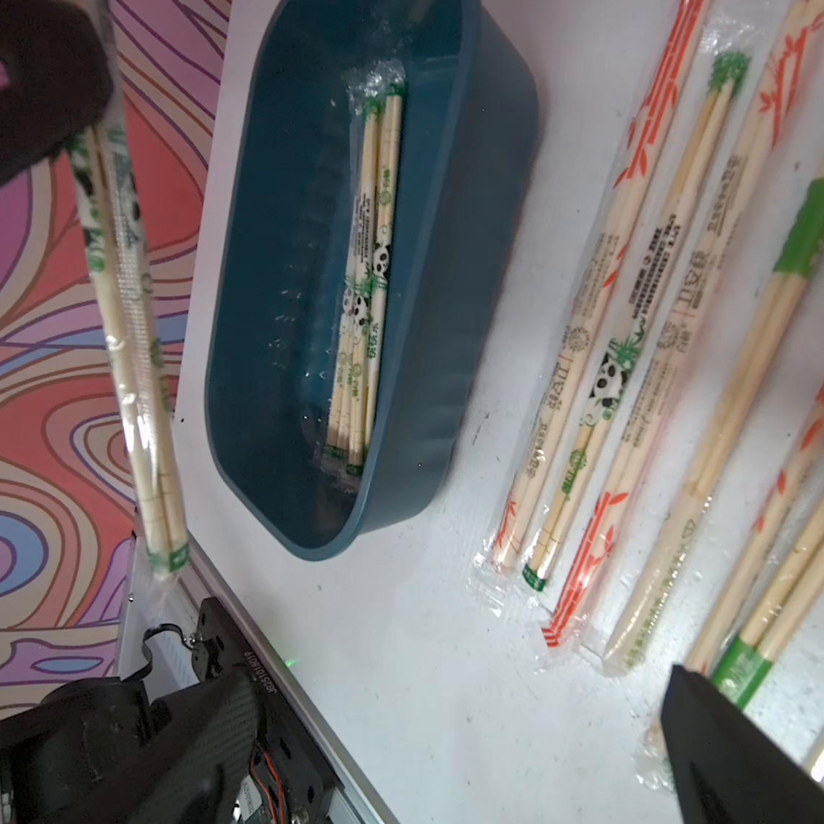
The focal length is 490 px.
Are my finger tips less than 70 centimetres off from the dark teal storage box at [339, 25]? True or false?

true

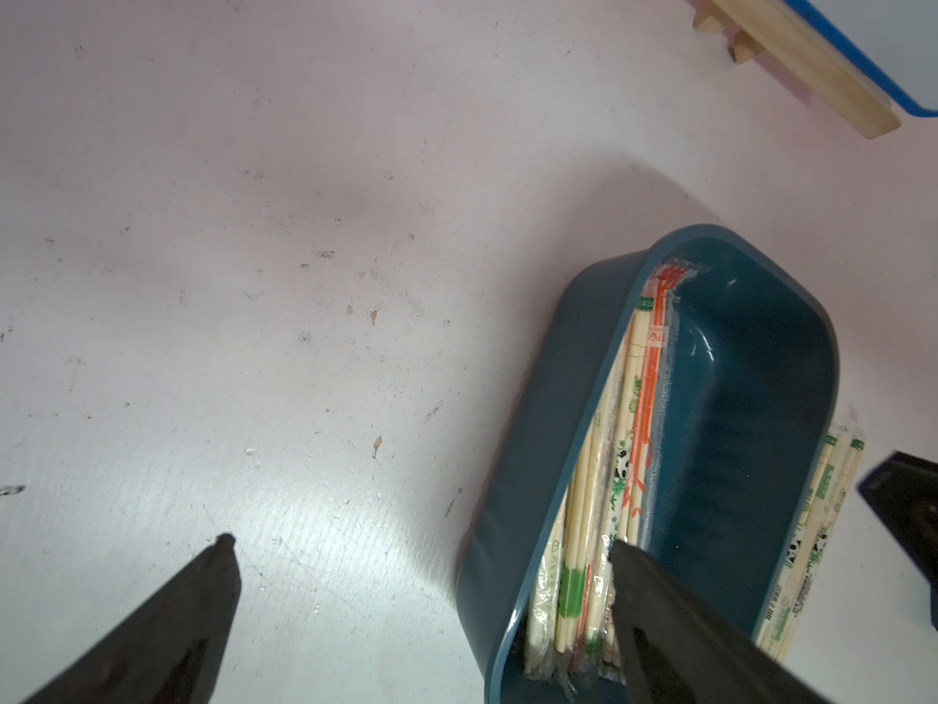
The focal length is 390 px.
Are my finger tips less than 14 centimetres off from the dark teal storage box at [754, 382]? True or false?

false

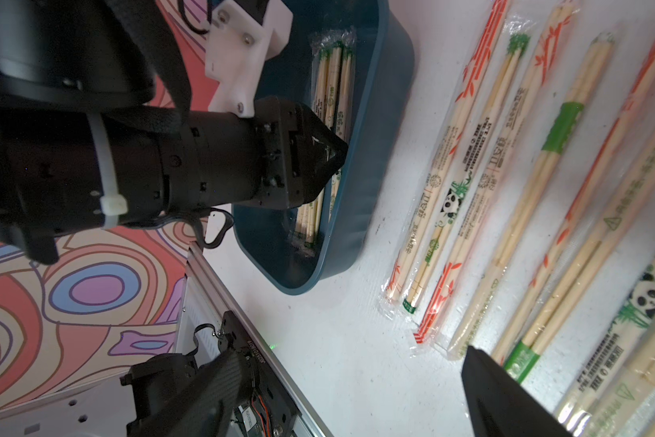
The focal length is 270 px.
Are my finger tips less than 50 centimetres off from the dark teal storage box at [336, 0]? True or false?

true

